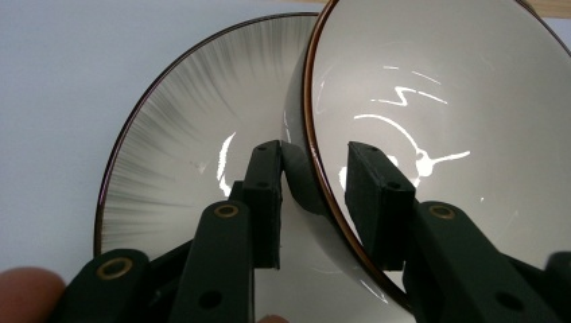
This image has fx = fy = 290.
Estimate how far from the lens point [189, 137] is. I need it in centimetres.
About 12.0 cm.
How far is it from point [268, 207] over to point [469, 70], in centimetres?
About 11.0 cm.
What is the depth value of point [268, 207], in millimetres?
About 72 mm.
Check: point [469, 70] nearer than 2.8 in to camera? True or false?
False.
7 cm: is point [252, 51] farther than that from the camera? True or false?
True.
